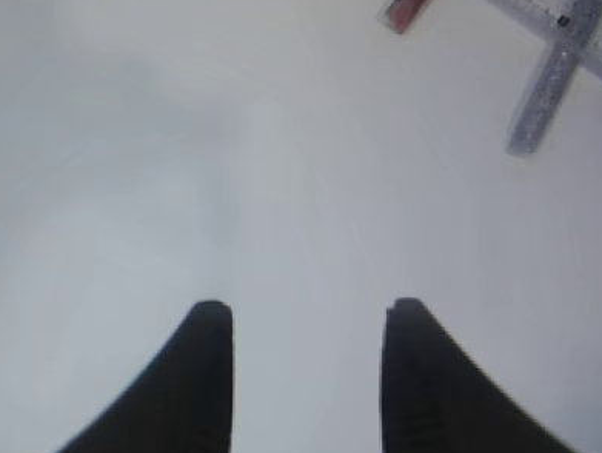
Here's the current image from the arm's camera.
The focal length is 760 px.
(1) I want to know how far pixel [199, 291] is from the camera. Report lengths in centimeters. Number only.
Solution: 39.9
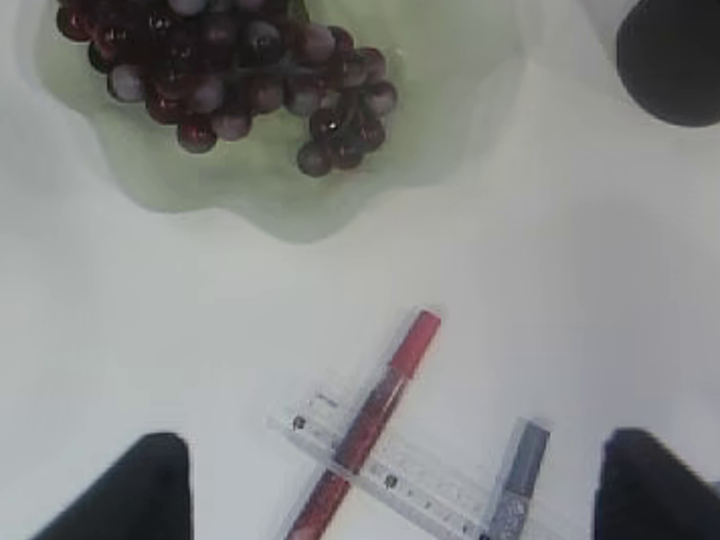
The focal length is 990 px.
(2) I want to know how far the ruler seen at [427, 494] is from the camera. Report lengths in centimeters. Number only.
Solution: 47.0
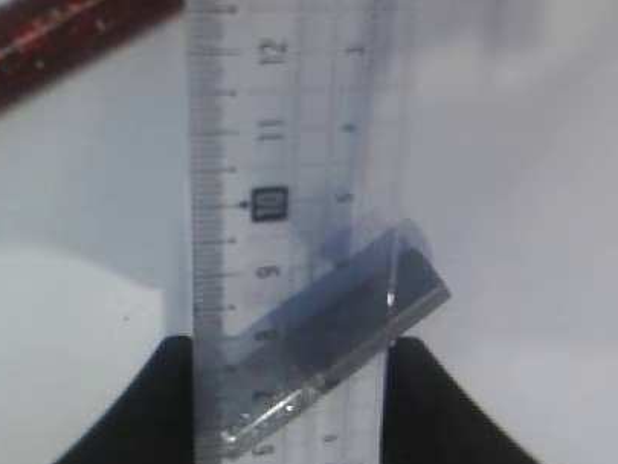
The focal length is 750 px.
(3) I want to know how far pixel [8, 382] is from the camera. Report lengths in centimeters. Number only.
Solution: 14.5
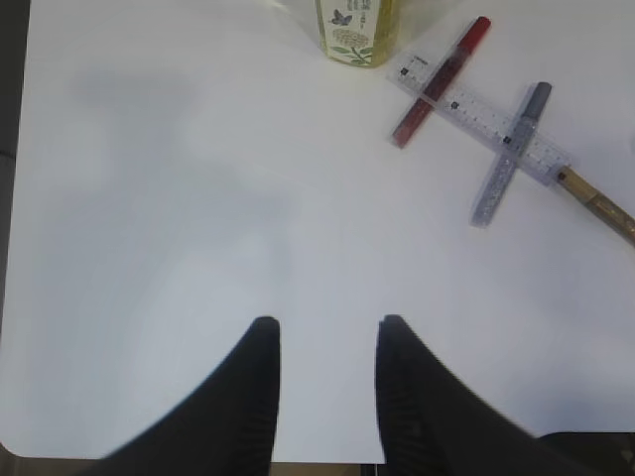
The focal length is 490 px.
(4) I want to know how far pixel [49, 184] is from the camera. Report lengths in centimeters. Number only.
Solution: 42.5
